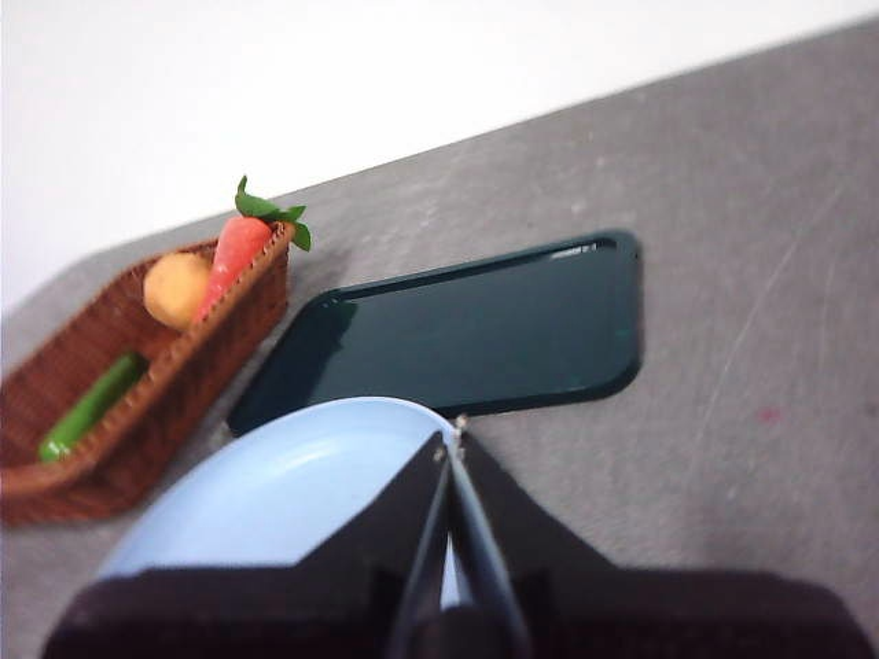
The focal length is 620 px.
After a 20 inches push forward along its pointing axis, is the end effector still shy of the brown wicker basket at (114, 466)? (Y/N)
N.

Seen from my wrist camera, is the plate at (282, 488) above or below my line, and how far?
5.0 inches down.

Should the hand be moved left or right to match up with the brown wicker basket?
Left.

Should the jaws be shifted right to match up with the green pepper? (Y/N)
N.

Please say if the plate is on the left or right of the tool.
Left.

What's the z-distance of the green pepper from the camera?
18.6 inches.

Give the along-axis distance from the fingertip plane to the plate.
6.8 inches.

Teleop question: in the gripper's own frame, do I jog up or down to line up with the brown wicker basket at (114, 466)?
Down.

